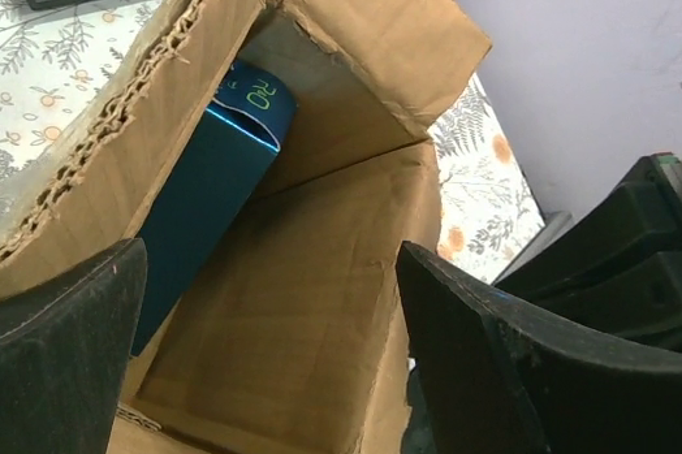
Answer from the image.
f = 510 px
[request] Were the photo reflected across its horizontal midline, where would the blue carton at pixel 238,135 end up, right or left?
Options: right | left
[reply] left
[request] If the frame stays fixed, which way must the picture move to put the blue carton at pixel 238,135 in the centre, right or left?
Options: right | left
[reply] right
